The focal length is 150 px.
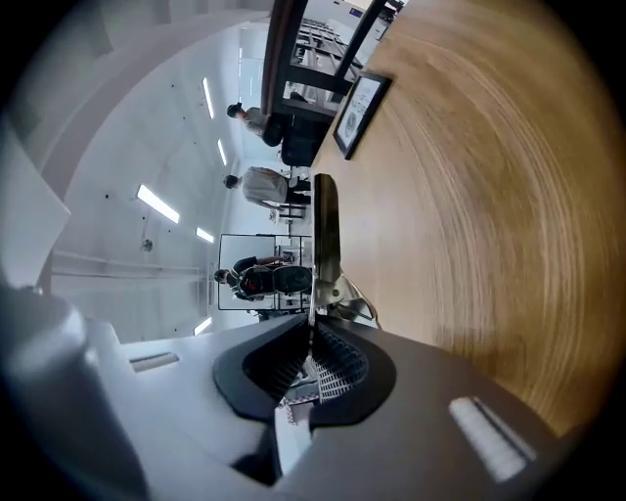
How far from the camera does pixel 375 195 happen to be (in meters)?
0.261

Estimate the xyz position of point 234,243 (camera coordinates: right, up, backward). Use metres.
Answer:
(-1.247, 0.028, -2.232)

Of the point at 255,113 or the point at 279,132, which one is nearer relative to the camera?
the point at 279,132

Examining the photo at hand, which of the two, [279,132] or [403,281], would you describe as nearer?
[403,281]

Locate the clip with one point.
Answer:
[327, 234]

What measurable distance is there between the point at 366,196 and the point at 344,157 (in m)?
0.142

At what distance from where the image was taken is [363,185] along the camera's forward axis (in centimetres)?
29.5

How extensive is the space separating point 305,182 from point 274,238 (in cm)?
128.5

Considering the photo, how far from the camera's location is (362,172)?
29.7 centimetres

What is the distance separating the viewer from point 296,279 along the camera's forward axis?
1.827 m

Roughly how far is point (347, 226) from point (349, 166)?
0.156m

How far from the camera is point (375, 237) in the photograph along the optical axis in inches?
10.22

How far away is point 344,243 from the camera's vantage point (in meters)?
0.366

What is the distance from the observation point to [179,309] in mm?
2998

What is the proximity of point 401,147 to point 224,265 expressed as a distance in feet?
8.228

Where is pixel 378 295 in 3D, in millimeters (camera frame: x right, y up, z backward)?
(116, -88, -239)

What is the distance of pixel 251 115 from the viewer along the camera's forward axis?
1.611 m

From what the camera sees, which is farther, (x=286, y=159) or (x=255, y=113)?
(x=255, y=113)
